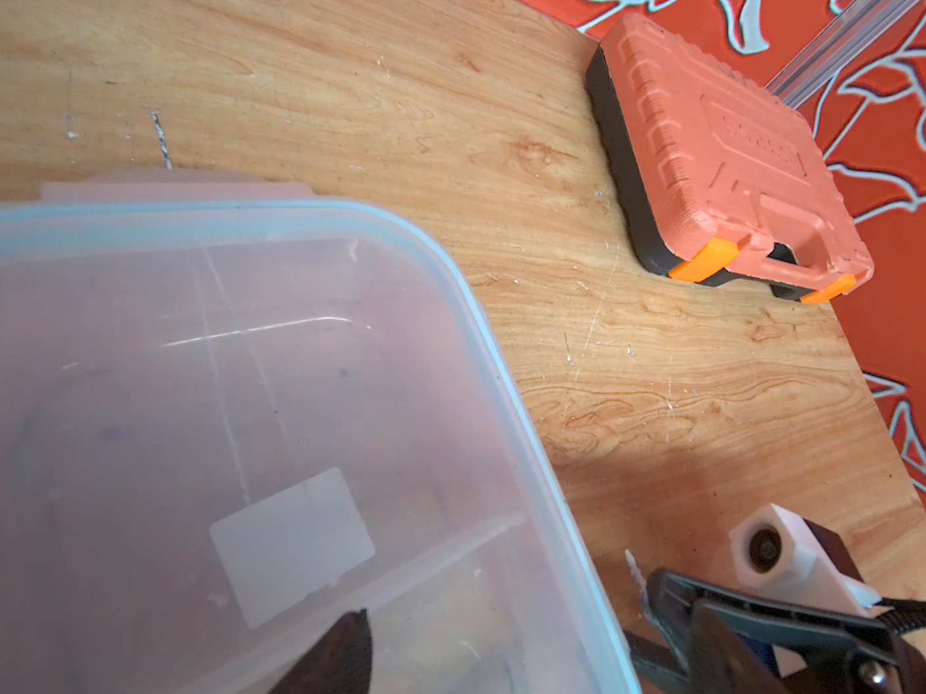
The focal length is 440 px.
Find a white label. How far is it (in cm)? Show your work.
Pixel: (289, 545)
Edges: (270, 496), (313, 591)
Size in pixels = √((313 − 270)² + (591 − 496)²) = 104 px
Physical size ≈ 3.5 cm
Distance = focal length × physical size ÷ size in pixels = 440 × 3.5 ÷ 104 = 14.8 cm
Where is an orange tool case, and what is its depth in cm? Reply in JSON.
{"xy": [733, 204], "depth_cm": 30.3}
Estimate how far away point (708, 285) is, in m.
0.34
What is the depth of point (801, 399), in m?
0.37
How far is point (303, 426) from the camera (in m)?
0.17
